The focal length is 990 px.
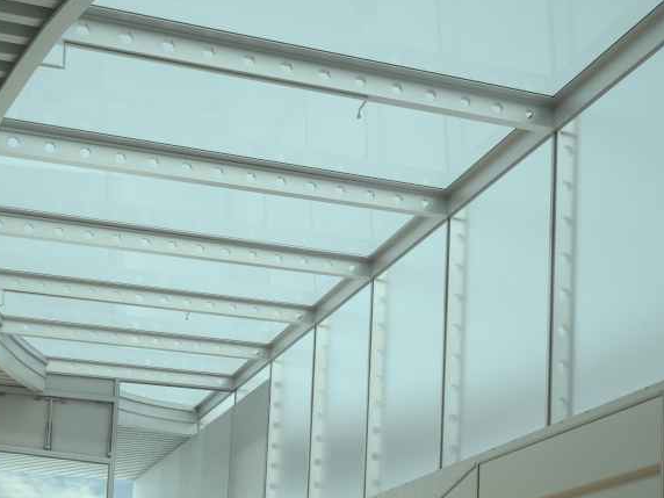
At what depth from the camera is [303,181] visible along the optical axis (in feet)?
32.8

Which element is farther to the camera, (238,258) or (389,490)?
(238,258)

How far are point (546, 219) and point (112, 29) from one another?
12.1ft

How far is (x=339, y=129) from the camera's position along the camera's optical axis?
30.6 feet

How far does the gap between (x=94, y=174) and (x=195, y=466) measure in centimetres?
687

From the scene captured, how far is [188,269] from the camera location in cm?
1212

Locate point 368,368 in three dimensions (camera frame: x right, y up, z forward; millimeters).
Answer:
(430, -1289, 11498)

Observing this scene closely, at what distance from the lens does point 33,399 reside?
14959 mm

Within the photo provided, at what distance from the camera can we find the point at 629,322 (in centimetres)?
746

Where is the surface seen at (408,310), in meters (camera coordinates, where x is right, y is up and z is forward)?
(0.80, -0.63, 10.89)

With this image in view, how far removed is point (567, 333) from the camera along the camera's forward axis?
812 centimetres

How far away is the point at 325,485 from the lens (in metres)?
12.0

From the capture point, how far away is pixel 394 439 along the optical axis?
413 inches

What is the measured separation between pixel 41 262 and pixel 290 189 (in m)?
3.56

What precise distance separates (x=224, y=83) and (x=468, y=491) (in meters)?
4.15

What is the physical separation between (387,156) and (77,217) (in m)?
3.25

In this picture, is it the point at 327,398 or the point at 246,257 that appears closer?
the point at 246,257

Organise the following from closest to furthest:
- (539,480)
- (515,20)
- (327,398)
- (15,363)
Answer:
(539,480) → (515,20) → (327,398) → (15,363)

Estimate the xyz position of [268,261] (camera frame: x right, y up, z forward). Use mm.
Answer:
(-695, -133, 11501)

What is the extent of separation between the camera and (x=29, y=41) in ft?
23.2

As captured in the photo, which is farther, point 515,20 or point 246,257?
point 246,257

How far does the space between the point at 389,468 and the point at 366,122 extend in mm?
3436

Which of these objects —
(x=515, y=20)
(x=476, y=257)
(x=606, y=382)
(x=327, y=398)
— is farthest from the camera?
(x=327, y=398)
